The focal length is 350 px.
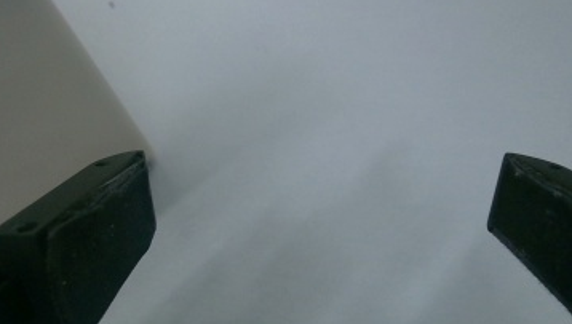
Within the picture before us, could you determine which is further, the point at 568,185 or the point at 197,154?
the point at 197,154

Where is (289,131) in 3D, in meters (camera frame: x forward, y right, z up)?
(0.166, 0.002, 0.014)

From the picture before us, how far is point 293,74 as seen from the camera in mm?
183

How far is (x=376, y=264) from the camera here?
13.6 cm

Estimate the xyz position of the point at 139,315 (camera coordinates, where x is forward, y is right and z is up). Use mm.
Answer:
(126, -53, -56)

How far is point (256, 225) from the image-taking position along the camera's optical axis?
0.143 meters

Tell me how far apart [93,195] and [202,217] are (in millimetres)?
76

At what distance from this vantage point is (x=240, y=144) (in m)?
0.162

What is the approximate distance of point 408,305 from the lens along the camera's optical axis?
0.129 meters

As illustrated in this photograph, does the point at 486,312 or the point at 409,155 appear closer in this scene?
the point at 486,312

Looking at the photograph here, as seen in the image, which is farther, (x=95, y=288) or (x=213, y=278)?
(x=213, y=278)

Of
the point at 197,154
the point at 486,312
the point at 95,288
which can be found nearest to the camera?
the point at 95,288

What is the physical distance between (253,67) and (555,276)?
155 mm

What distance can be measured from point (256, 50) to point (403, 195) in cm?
10.9

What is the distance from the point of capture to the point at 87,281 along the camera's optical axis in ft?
0.216

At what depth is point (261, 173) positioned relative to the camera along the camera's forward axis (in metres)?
0.155

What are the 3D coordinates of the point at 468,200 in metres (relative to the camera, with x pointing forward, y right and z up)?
(0.151, 0.082, -0.017)

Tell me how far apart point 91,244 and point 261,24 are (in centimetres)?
16.5

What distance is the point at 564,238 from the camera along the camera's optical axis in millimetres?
67

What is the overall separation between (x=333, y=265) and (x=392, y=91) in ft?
0.316

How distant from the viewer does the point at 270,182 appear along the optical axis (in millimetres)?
152

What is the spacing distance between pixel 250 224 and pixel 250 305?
0.032 metres

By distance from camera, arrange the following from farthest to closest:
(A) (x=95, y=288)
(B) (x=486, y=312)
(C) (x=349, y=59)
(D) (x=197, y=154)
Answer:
(C) (x=349, y=59) → (D) (x=197, y=154) → (B) (x=486, y=312) → (A) (x=95, y=288)
